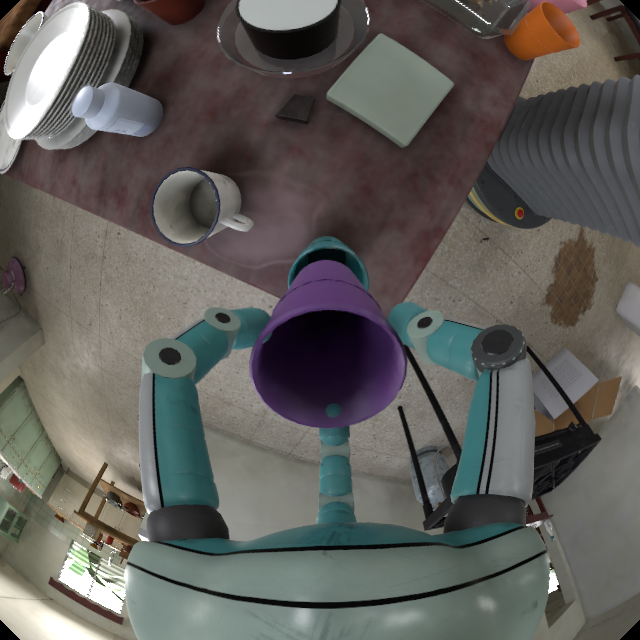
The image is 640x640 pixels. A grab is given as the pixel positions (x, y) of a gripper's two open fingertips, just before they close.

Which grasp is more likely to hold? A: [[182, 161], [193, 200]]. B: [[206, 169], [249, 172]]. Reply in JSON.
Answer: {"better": "A", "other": "finger_hits_object"}

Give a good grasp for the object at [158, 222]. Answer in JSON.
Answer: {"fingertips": [[210, 163], [218, 241]]}

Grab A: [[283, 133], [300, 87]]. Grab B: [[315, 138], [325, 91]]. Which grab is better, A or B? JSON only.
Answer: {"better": "A", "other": "slips"}

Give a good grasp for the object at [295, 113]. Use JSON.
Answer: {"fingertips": [[290, 130], [306, 92]]}

